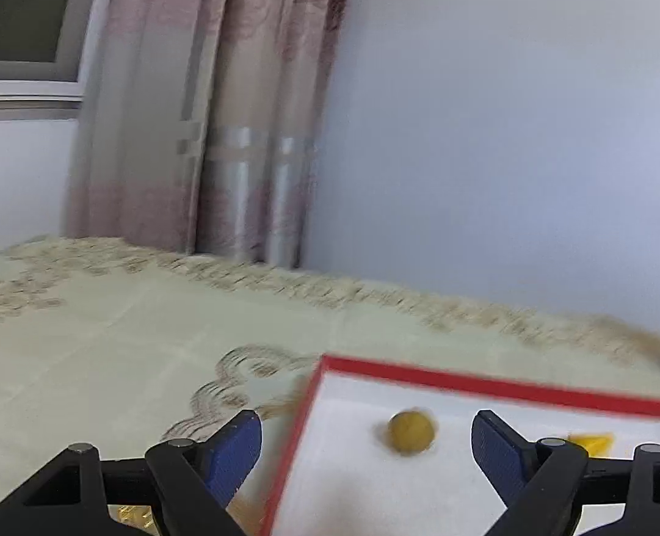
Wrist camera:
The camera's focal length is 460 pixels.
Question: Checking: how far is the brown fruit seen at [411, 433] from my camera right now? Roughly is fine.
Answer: Approximately 10 in.

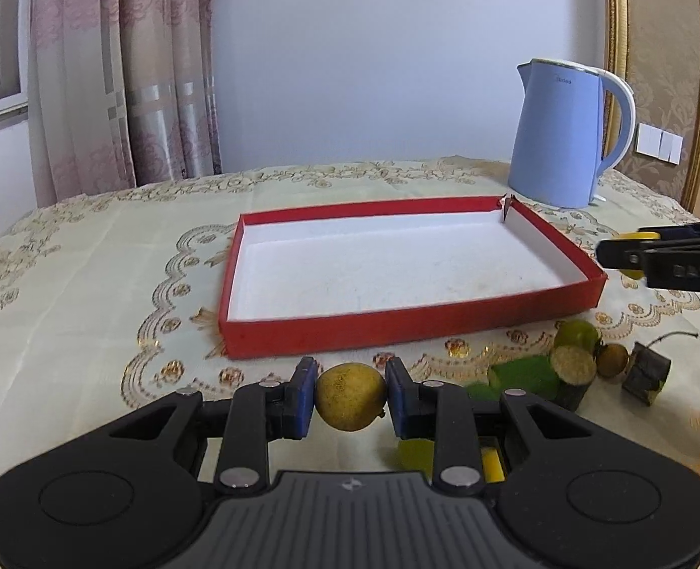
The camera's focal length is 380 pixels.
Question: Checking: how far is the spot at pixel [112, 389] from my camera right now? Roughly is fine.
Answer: Approximately 9 in.

